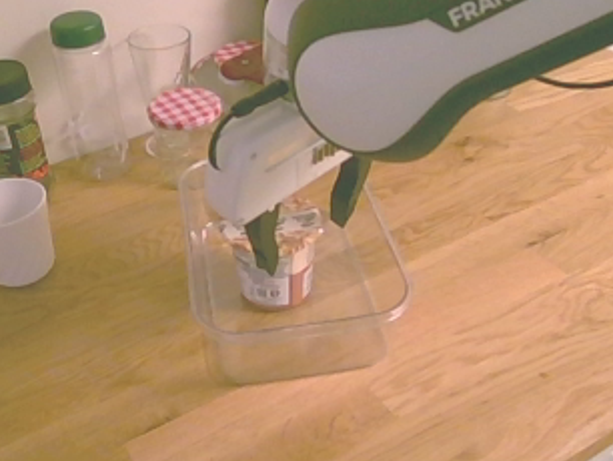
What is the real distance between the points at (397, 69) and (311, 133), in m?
0.204
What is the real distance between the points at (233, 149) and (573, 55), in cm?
24.9
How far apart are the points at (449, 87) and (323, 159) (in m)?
0.237
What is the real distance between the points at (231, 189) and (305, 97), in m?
0.149
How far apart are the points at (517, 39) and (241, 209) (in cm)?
26.2
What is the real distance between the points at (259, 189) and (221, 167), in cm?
3.4
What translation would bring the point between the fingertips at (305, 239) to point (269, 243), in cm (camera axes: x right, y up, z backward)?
-3.3, -0.2, 6.2
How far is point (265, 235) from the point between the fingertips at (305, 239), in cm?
7.5
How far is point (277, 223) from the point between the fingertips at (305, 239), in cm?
8.0
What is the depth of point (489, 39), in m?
0.347
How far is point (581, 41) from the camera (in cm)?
32.8
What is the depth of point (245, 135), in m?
0.531
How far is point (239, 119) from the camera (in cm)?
52.3
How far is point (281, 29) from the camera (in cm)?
51.6
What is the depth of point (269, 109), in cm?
54.3
